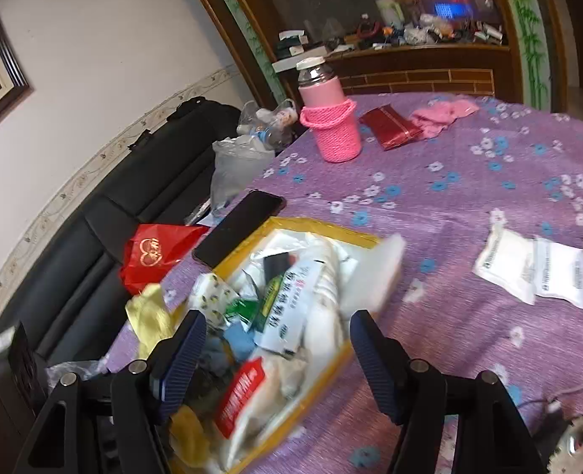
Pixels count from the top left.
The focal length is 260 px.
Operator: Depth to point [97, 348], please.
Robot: 31.3 inches
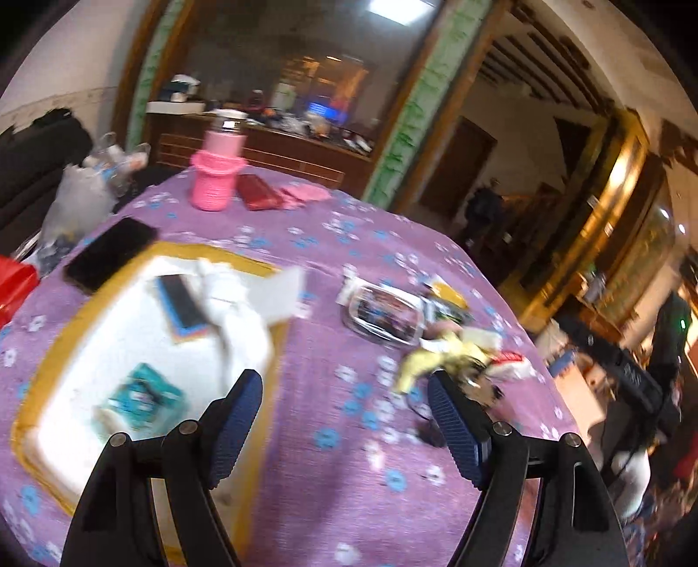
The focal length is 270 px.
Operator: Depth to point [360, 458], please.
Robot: 8.1 inches
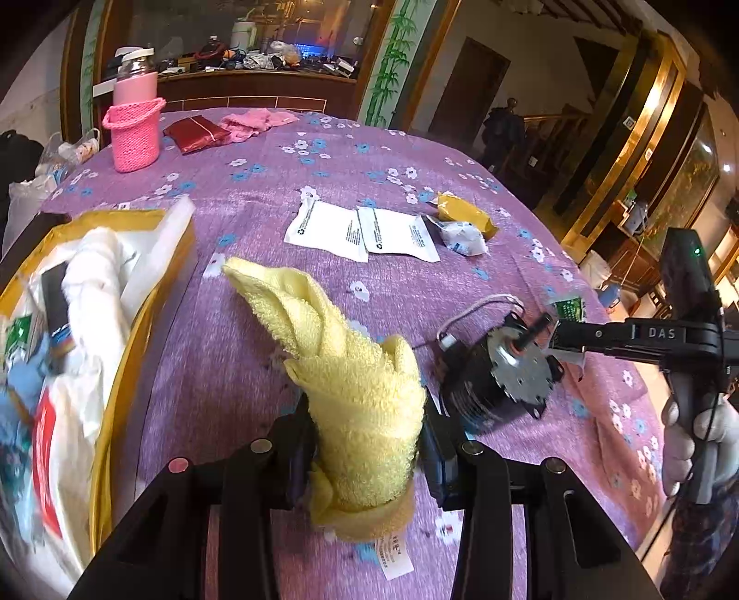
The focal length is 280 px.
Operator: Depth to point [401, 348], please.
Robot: 4.1 inches
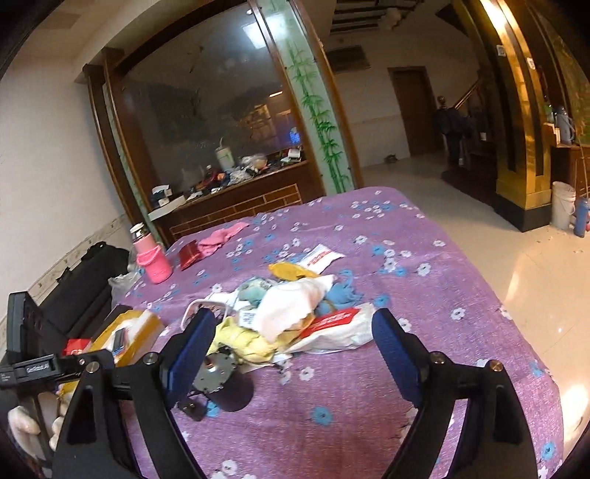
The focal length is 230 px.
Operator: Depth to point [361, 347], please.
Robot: 9.8 inches
